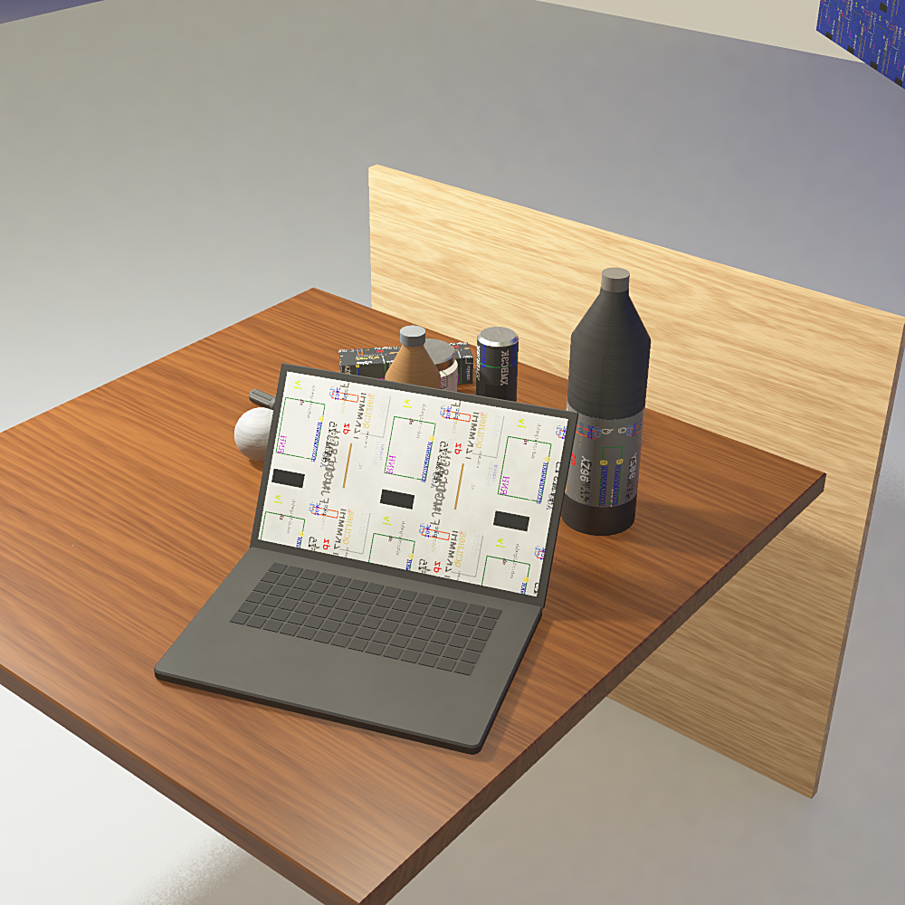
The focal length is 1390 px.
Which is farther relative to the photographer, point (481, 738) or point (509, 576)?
point (509, 576)

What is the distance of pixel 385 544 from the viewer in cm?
152.8

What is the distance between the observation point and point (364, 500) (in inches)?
60.50

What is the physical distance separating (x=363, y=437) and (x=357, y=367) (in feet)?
1.205

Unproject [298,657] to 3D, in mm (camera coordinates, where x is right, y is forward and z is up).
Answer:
(-156, 1406, -207)

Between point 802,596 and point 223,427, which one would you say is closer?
point 223,427

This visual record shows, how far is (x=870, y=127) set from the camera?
5.049m

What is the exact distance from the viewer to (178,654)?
1.408 m

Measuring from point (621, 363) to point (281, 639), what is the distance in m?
0.464

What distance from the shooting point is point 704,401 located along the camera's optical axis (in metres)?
2.000

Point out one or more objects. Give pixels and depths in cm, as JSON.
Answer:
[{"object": "ball", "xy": [253, 433], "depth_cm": 170.9}, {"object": "bottle", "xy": [606, 410], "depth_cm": 153.1}]

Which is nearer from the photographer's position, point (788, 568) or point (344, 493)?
point (344, 493)

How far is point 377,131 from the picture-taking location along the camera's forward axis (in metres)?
4.956

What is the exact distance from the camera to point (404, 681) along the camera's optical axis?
4.511ft

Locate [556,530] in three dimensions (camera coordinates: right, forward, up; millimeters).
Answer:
(110, 1479, -83)

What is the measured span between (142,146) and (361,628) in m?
3.706

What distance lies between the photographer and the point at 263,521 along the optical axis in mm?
1567

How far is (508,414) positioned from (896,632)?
52.64 inches
